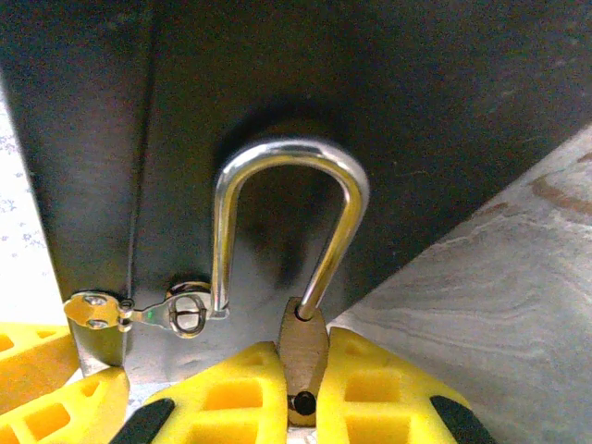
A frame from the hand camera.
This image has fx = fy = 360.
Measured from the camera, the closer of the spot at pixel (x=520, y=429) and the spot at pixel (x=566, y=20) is the spot at pixel (x=566, y=20).
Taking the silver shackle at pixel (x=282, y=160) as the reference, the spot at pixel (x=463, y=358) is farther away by 26 mm.
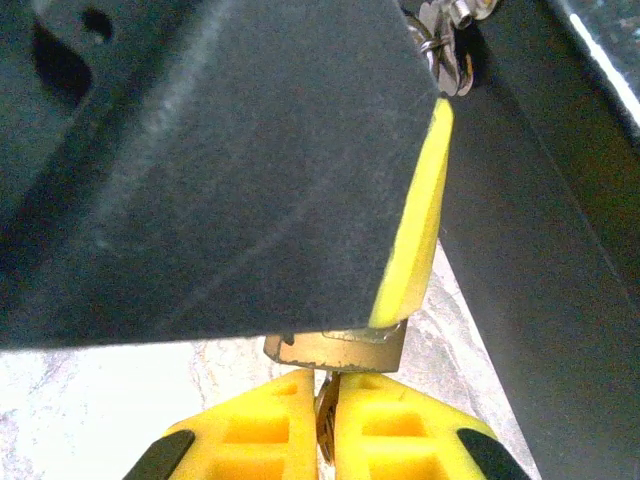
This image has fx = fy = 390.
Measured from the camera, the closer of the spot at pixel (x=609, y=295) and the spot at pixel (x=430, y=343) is the spot at pixel (x=609, y=295).
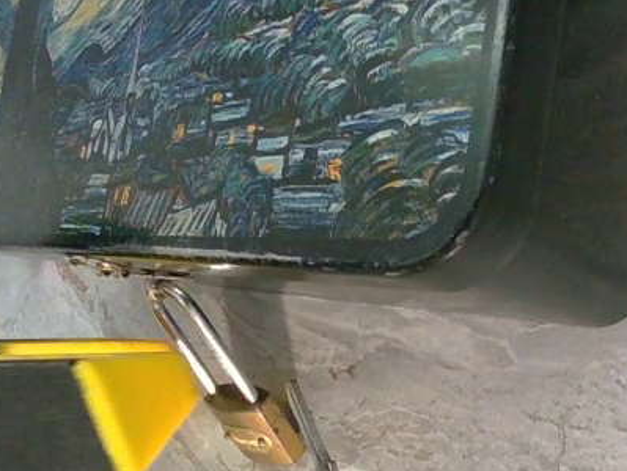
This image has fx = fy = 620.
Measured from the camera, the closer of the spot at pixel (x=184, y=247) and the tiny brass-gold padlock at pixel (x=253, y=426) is the spot at pixel (x=184, y=247).
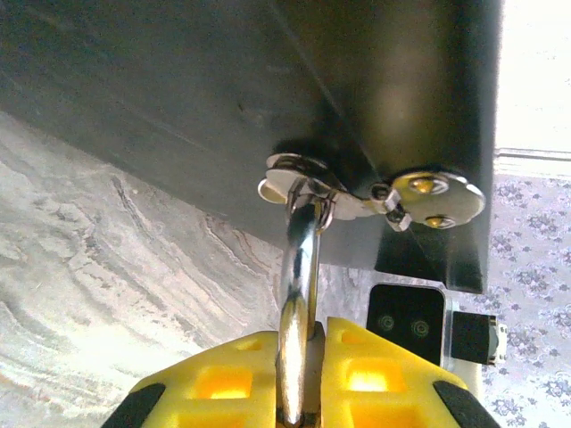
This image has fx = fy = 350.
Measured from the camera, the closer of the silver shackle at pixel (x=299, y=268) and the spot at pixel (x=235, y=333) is the silver shackle at pixel (x=299, y=268).
